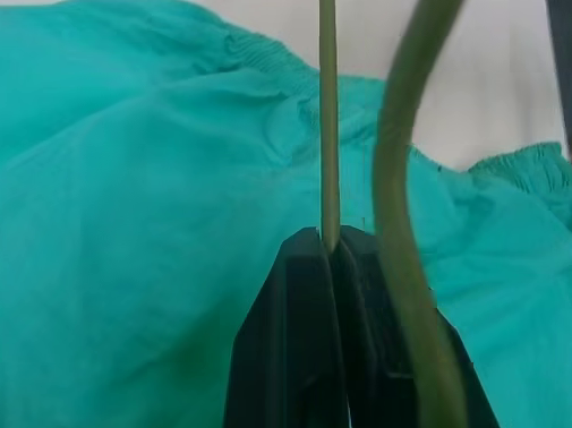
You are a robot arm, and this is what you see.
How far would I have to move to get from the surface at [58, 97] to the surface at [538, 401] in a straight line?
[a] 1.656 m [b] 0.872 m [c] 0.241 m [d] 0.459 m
[c]
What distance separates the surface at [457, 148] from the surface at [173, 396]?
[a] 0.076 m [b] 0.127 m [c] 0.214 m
[c]
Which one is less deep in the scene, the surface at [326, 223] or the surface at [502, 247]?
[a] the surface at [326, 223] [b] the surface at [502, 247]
[a]
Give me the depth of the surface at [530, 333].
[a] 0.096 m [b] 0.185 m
[b]
